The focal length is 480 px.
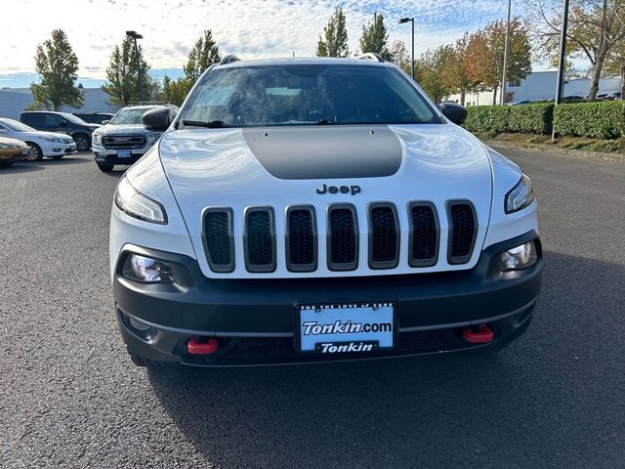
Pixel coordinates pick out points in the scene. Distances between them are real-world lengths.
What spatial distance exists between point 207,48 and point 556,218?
38.6 meters

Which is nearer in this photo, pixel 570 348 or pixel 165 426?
pixel 165 426

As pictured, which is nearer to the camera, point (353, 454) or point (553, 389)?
point (353, 454)

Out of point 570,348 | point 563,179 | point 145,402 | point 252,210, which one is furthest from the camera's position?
point 563,179

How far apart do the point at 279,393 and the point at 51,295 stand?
2.36m

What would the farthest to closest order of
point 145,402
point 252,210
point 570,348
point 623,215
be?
1. point 623,215
2. point 570,348
3. point 145,402
4. point 252,210

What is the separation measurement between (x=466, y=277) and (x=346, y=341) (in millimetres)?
577

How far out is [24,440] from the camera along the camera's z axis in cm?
210

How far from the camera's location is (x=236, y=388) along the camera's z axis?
251 cm

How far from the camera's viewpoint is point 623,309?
3.40 meters

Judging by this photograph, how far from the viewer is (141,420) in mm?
2244

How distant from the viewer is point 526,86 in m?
67.9

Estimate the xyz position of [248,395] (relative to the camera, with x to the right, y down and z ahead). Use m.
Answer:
(-0.33, 0.82, 2.45)

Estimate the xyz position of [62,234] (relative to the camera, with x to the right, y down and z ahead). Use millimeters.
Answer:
(-3041, -6, 5840)

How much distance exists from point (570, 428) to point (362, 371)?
3.35 ft

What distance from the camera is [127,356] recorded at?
2859mm

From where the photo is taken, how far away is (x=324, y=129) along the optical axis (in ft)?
9.56

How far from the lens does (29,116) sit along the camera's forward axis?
2069 centimetres

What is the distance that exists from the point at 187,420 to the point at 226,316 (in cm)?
70

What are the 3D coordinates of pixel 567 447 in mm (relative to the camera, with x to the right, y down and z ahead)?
(1080, 903, 2027)

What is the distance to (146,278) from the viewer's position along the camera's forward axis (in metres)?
2.04

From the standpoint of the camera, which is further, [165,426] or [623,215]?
[623,215]

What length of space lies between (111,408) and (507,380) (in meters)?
2.03
